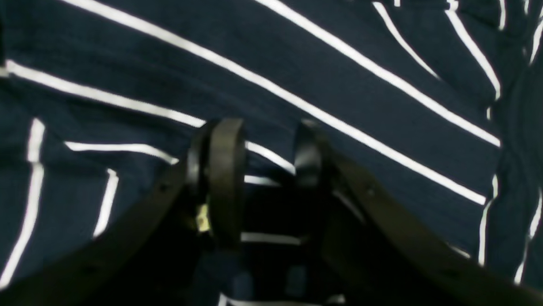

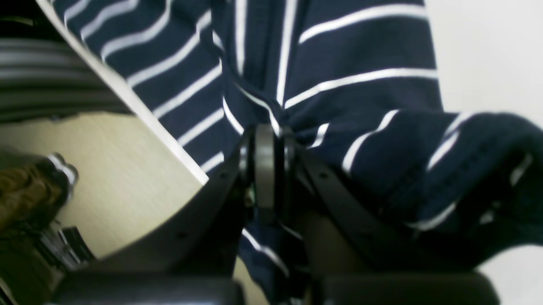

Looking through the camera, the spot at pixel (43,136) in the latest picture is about 1181 millimeters away.
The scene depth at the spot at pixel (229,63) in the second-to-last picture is 131 millimeters.
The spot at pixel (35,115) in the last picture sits 266 millimeters from the camera.
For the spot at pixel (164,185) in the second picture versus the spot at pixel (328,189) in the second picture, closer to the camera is the spot at pixel (328,189) in the second picture.
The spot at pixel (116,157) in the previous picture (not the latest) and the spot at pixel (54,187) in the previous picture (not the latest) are 26 millimeters apart.
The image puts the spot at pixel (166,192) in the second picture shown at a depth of 1063 millimeters.
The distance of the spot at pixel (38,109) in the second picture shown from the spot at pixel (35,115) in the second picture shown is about 9 millimeters.
